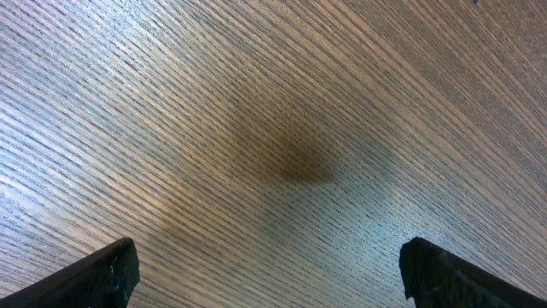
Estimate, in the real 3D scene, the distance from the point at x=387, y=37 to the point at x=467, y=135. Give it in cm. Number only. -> 6.0
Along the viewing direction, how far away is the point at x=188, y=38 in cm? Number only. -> 9.8
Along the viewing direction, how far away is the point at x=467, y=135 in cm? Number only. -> 12.6
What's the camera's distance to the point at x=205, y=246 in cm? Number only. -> 11.9
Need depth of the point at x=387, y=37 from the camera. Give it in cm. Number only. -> 10.9
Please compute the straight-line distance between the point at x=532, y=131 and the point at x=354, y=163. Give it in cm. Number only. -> 9.1
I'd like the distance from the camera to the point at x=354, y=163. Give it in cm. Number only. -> 12.1
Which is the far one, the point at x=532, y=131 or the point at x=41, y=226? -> point at x=532, y=131
